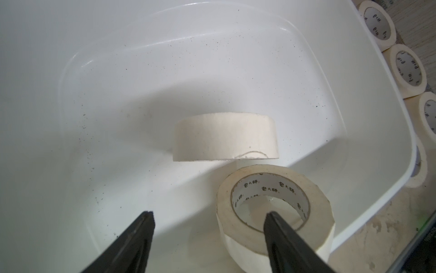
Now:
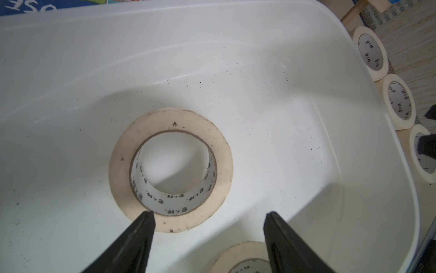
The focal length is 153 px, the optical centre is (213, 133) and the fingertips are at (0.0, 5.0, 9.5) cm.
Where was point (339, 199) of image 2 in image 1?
[343, 151]
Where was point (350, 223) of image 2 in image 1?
[352, 167]
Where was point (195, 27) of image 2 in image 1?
out of view
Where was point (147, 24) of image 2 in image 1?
out of view
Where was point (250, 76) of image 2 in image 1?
[260, 40]
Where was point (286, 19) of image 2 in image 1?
out of view
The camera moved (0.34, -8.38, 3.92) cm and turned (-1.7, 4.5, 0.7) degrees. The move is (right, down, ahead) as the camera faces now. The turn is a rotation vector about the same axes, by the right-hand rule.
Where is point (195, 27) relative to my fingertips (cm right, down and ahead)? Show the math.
In image 1: out of view, so can't triangulate
Depth by eye ≈ 14.8 cm
Right of the camera ≈ -1.8 cm
Down from the camera ≈ -9.6 cm
From the fingertips = (right, down, depth) - fingertips = (-1.8, -9.6, 14.8) - (0.0, 5.0, 9.5) = (-1.8, -14.6, 5.3) cm
Between the fingers? no
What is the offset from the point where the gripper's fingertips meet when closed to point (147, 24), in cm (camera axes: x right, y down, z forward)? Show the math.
In image 1: out of view, so can't triangulate
Depth by eye ≈ 12.4 cm
Right of the camera ≈ -5.4 cm
Down from the camera ≈ -8.3 cm
From the fingertips = (right, down, depth) - fingertips = (-5.4, -8.3, 12.4) - (0.0, 5.0, 9.5) = (-5.4, -13.3, 2.9) cm
Between the fingers? no
